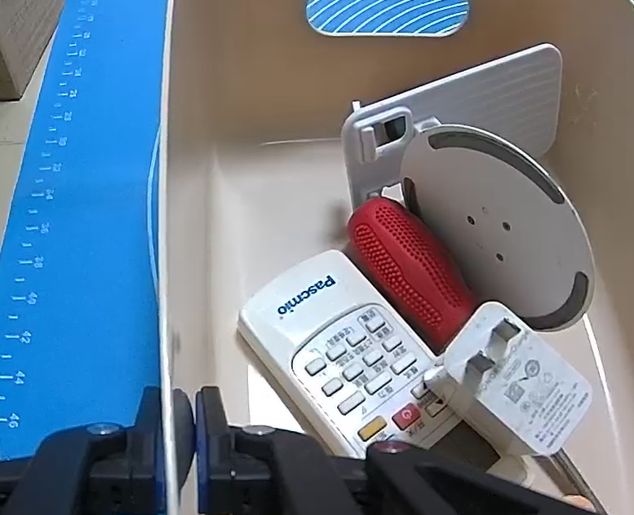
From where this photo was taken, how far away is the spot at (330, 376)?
The depth is 22.9 cm.
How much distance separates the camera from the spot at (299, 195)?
Looks like 29.4 cm.
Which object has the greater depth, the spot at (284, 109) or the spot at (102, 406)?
The spot at (284, 109) is more distant.
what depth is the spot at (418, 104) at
24.8 cm or so.
